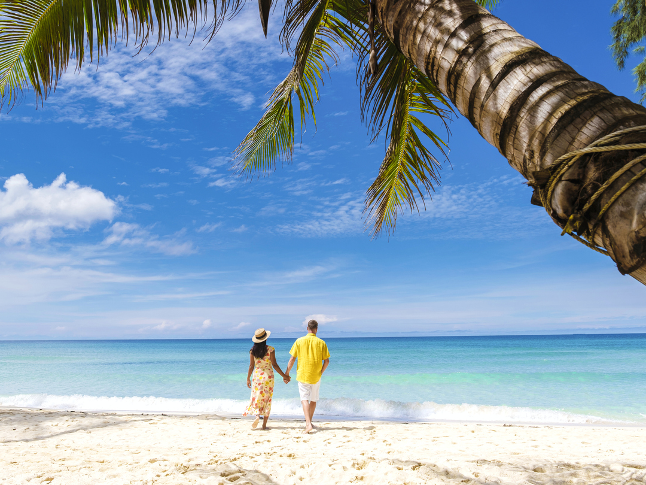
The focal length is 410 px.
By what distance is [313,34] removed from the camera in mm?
3003

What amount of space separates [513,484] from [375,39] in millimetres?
3754

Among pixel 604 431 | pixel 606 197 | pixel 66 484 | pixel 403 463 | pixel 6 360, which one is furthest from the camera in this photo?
pixel 6 360

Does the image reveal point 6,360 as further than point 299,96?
Yes

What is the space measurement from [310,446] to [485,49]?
502cm

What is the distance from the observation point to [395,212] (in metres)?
5.32

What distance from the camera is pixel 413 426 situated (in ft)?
24.1

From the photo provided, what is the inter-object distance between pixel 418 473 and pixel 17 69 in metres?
4.53

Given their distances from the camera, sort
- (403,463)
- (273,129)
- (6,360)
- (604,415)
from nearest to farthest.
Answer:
(403,463) < (273,129) < (604,415) < (6,360)

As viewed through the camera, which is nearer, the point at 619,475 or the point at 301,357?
the point at 619,475

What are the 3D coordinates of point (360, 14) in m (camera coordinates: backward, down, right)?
(-2.89, -1.61, 0.26)

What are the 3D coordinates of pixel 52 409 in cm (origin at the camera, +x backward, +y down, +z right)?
(-988, 422, -684)

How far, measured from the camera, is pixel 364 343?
56.5m

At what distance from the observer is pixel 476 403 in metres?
12.8

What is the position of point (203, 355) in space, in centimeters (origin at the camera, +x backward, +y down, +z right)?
(-3804, 1075, -1148)

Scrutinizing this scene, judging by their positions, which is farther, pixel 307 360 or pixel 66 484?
pixel 307 360

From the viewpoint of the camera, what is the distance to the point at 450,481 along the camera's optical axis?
142 inches

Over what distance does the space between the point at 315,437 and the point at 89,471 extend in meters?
2.98

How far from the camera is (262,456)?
4.55 metres

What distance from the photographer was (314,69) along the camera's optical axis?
474 cm

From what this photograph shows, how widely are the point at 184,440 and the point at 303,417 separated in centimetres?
347

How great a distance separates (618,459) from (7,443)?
7603 millimetres

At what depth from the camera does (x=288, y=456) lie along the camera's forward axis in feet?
15.0
